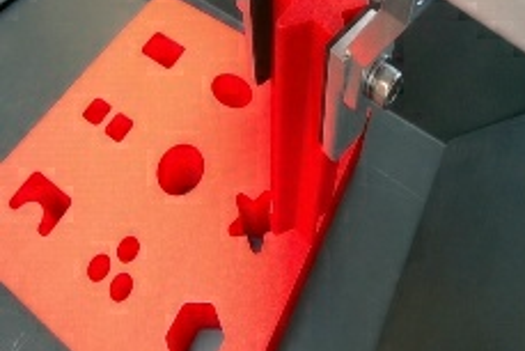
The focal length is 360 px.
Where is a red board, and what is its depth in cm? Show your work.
Position in the image: (127, 212)
Opposite edges: (63, 100), (283, 320)
Size in pixels = sqrt((283 - 63)^2 + (320 - 100)^2) = 311 px
Actual size ≈ 22.8 cm
Distance = focal length * actual size / size in pixels = 360 * 22.8 / 311 = 26.4 cm
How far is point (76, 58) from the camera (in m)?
0.387
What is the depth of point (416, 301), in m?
0.265
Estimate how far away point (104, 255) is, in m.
0.244
